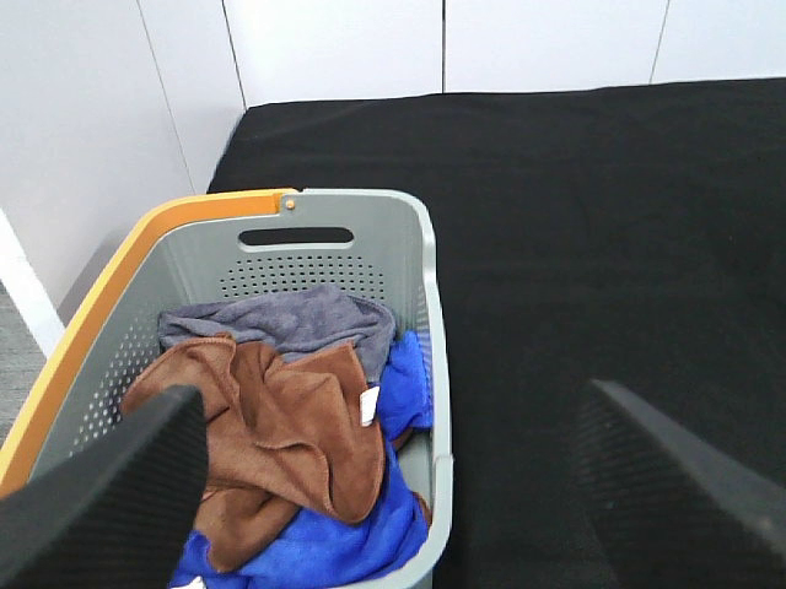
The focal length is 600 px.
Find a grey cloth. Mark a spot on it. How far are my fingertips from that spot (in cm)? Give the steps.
Where the fingertips would meet: at (390, 427), depth ≈ 12.1 cm
Grey cloth: at (283, 317), depth ≈ 61.6 cm
Ahead = object depth - fingertip depth = 61.6 - 12.1 = 49.5 cm
Right of the fingertips ≈ -10.9 cm
Down from the fingertips ≈ 1.9 cm
Total distance = √(ahead² + right² + down²) = √(49.5² + (-10.9)² + 1.9²) = 50.7 cm
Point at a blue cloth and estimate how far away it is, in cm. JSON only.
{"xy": [356, 535], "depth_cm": 43.7}
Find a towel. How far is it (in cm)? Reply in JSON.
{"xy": [295, 430], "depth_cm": 47.6}
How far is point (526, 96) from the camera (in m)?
1.173
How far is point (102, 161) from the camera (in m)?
0.597
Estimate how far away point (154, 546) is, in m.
0.097
